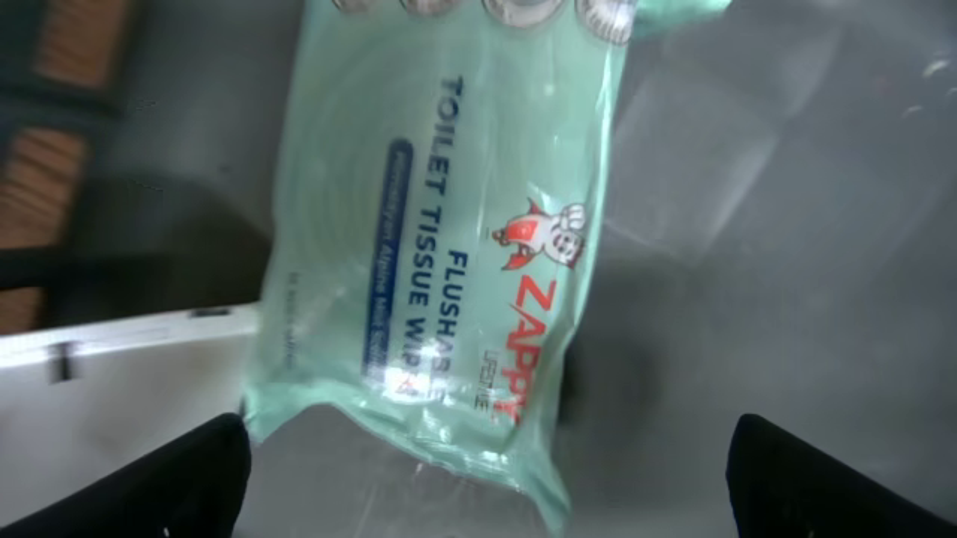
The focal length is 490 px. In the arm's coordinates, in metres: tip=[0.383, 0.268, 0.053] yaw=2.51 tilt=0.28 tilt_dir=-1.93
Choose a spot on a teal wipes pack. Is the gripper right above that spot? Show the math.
Teal wipes pack: at (443, 162)
Where the gripper would land: (476, 431)
Error right in the picture ≈ -0.005 m
Error up in the picture ≈ 0.053 m
Picture right, in the arm's axes = (cos(yaw), sin(yaw)) = (cos(2.51), sin(2.51)) = (-0.807, 0.590)
Picture up, in the arm's axes = (-sin(yaw), cos(yaw)) = (-0.590, -0.807)
Move = error right · picture right + error up · picture up = -0.005 · (-0.807, 0.590) + 0.053 · (-0.590, -0.807) = (-0.027, -0.046) m
New position = tip + move = (0.383, 0.268) + (-0.027, -0.046) = (0.356, 0.222) m
Length of the move = √((-0.027)² + (-0.046)²) = 0.053 m
Lined up (within 0.02 m)? 0.053 ≥ 0.02, so no
